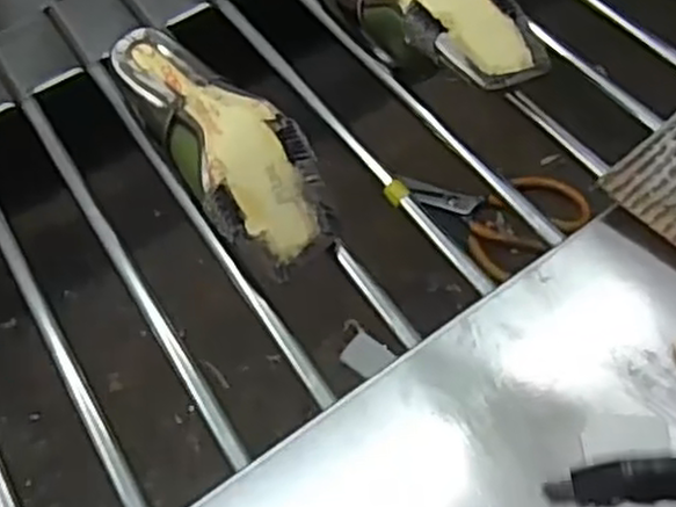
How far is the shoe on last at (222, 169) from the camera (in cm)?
62.3
